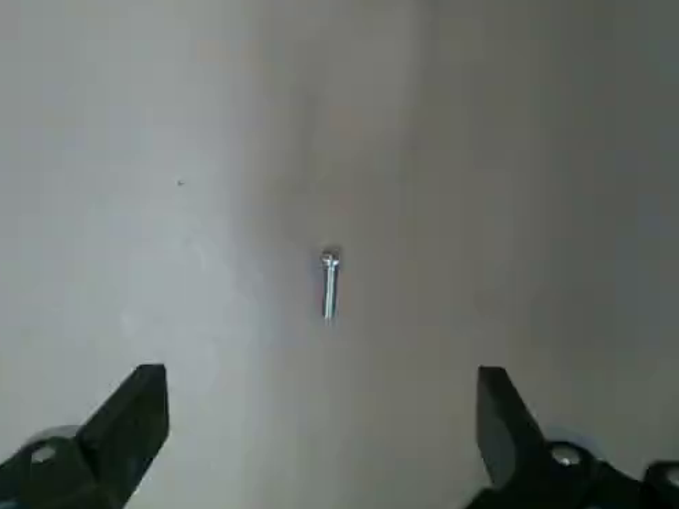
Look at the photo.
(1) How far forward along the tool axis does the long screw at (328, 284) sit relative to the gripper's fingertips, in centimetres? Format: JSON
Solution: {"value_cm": 11.0}
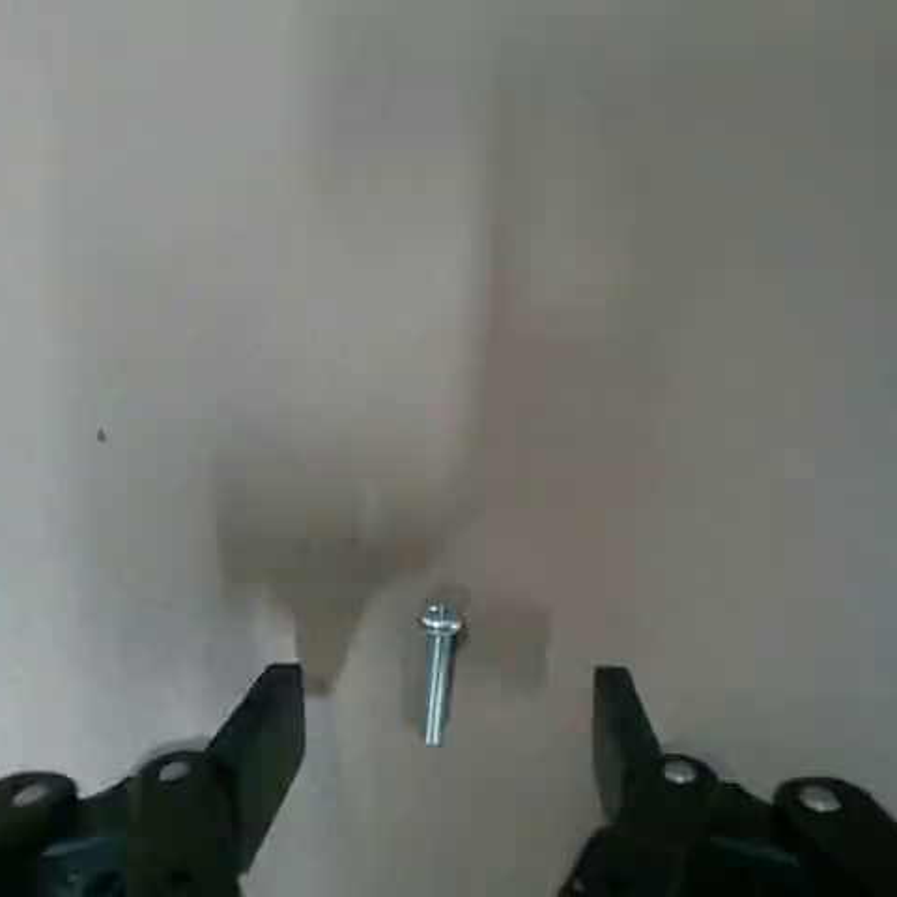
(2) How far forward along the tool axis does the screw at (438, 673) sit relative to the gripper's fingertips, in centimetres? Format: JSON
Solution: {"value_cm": 0.6}
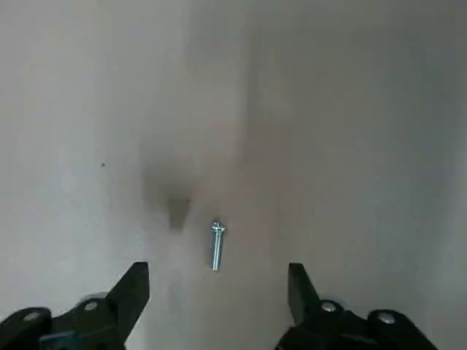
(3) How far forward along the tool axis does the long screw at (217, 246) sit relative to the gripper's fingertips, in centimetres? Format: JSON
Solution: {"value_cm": 3.0}
